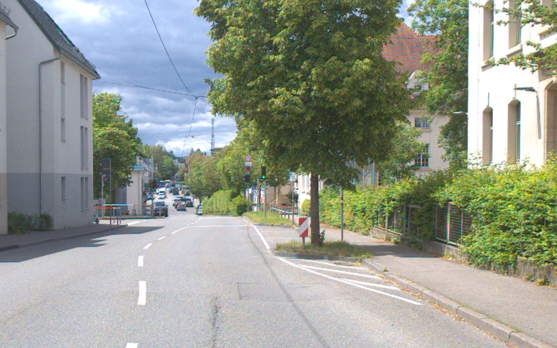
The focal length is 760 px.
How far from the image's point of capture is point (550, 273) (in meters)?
12.7

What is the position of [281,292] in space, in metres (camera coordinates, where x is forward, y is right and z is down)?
(12.84, 0.04, 1.91)

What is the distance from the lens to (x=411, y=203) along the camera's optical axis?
22.4 meters

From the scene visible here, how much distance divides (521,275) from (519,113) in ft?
45.6

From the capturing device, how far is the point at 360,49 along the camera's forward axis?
20.7 m

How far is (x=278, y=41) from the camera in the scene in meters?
20.3

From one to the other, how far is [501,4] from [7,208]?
2512 cm

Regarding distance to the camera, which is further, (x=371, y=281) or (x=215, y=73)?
(x=215, y=73)

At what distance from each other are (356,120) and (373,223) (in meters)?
8.42

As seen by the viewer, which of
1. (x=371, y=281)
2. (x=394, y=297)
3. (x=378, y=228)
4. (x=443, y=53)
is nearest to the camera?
(x=394, y=297)

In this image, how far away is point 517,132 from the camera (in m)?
27.1

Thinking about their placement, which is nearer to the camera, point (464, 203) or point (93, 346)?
point (93, 346)

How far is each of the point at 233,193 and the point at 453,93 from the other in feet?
107

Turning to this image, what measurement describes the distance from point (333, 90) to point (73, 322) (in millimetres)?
11935

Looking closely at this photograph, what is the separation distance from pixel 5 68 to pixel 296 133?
51.2 feet

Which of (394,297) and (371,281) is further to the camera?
(371,281)

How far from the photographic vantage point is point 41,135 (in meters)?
36.7

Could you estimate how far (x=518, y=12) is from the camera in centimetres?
988

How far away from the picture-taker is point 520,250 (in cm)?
1381

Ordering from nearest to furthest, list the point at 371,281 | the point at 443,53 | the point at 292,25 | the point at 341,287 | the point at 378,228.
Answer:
the point at 341,287
the point at 371,281
the point at 292,25
the point at 378,228
the point at 443,53

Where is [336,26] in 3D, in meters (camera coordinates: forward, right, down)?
(21.24, 1.58, -3.86)

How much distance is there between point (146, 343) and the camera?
26.5 feet

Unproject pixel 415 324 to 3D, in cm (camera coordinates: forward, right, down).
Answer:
(967, 171, 180)
